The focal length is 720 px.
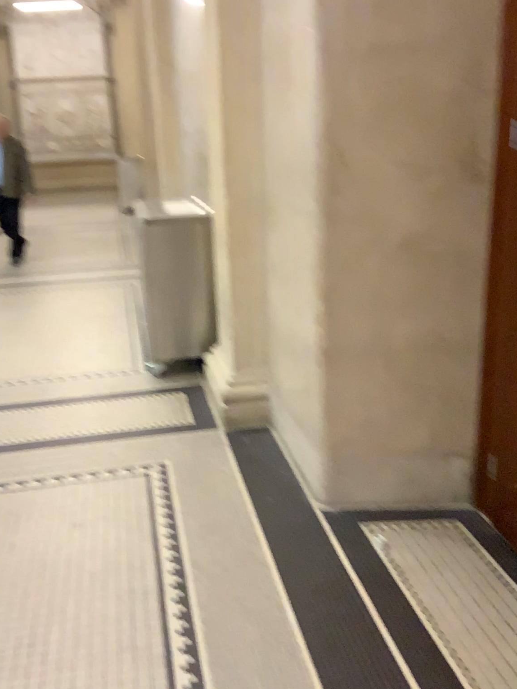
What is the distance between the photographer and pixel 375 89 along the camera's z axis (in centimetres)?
248

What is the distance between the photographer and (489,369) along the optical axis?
8.85 feet

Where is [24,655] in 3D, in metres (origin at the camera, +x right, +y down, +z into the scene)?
(-0.71, 0.94, 2.15)

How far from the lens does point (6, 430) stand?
3858mm

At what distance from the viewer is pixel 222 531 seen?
2.81 m

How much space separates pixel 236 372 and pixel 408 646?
6.44 feet

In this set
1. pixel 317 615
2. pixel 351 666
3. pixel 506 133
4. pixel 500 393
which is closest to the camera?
pixel 351 666

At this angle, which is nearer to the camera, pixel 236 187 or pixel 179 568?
pixel 179 568

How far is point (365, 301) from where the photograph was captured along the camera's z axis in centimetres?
270

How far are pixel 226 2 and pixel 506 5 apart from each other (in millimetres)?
1646

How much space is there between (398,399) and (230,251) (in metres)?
1.43

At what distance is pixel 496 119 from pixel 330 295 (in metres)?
0.83

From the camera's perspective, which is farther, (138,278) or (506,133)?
(138,278)

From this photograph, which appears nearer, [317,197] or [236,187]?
[317,197]

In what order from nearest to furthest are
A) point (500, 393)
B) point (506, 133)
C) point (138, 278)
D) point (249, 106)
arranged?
1. point (506, 133)
2. point (500, 393)
3. point (249, 106)
4. point (138, 278)

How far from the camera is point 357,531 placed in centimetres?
278

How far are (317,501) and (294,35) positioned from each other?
72.2 inches

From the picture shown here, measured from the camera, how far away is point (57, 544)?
2740 mm

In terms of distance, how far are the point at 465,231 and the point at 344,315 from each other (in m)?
0.53

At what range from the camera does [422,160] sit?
255 cm

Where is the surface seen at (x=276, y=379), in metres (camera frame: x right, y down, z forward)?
(0.09, 0.17, 3.44)

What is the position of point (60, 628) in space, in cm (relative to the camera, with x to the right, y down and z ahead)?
(-63, 90, 227)

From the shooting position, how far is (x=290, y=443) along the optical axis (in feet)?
11.0
